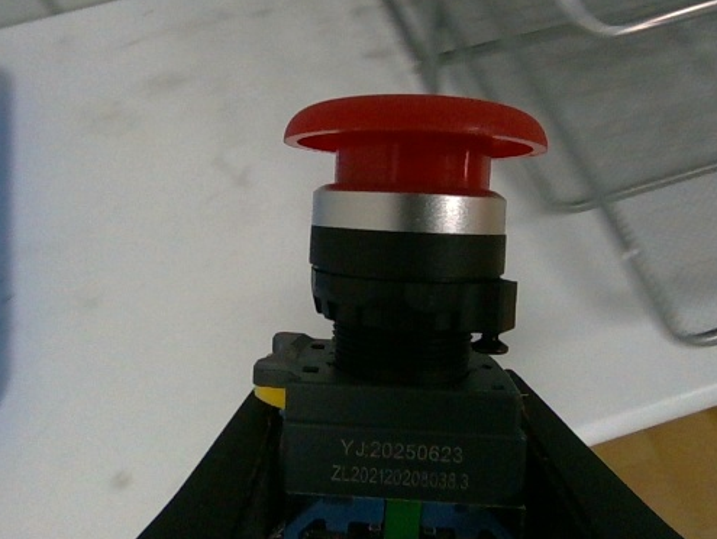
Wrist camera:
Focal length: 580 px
<question>What's the depth of the spot at x=63, y=402 in this frame, in cm? Number only.</question>
<answer>34.5</answer>
<question>Which is the more faraway one, the button @ x=410, y=268 or the spot at x=336, y=89?</question>
<answer>spot at x=336, y=89</answer>
<question>Calculate the distance from the spot at x=472, y=389 to the button @ x=410, y=268. (in cm) Number only.</question>
<answer>1.8</answer>
<question>farther from camera: the spot at x=129, y=10 than the spot at x=328, y=310? Answer yes or no.</question>
<answer>yes</answer>
<question>How far is the spot at x=129, y=10 to the spot at x=63, y=402, in cm? Number only.</question>
<answer>35.9</answer>
<question>Depth reading at the spot at x=193, y=92, in cm? Number only.</question>
<answer>46.0</answer>
<question>Quick one: depth of the spot at x=472, y=389, in cm? Number only.</question>
<answer>7.8</answer>
<question>Find the distance between the spot at x=378, y=171 and the camera. (in cm) Number only.</question>
<answer>7.9</answer>
